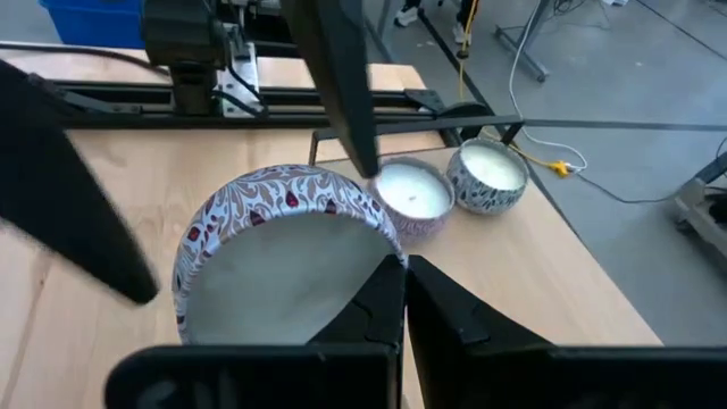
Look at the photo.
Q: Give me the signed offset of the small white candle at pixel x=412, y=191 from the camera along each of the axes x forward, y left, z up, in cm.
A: (25.3, -3.3, 1.0)
